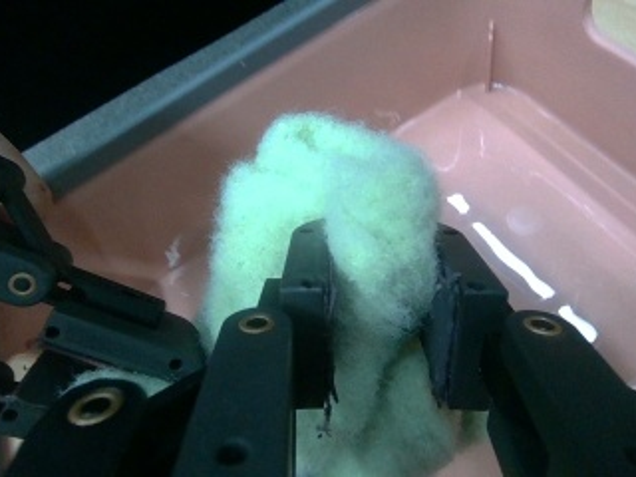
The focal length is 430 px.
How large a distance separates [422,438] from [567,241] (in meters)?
0.146

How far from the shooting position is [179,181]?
0.659 ft

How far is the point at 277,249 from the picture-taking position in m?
0.090

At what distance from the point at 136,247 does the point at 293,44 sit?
122mm

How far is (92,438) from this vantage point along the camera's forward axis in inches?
1.99

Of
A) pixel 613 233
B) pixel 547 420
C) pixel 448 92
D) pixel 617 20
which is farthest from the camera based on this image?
pixel 448 92

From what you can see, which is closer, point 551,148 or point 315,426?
point 315,426

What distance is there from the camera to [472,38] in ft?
0.703

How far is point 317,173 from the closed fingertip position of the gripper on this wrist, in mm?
32

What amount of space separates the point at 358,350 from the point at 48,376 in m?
0.073

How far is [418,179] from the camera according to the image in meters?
0.087

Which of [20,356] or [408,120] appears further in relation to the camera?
[408,120]

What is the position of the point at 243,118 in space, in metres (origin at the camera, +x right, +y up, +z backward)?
(-0.033, 0.053, -0.192)

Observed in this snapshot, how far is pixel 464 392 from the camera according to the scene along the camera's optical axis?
0.077 meters

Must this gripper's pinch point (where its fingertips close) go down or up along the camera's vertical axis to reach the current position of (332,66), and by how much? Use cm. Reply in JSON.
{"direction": "up", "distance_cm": 8.4}

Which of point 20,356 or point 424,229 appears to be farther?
point 20,356

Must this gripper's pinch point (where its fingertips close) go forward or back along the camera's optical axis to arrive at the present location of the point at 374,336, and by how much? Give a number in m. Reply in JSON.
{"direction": "back", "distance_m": 0.029}

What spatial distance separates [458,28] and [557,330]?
0.185 m

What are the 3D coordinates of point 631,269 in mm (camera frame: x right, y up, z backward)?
(131, -13, -176)

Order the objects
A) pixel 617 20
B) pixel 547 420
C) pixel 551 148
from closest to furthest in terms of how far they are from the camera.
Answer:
pixel 547 420 < pixel 617 20 < pixel 551 148

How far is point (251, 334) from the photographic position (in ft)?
0.217

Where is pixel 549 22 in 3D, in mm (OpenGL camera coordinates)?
(102, 95, -186)

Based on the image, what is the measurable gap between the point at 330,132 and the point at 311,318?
0.041 meters

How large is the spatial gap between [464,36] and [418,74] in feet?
0.093

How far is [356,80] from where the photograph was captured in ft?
0.672

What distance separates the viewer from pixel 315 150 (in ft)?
0.302

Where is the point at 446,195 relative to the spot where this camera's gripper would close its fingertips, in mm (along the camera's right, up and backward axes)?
(52, 28, -103)
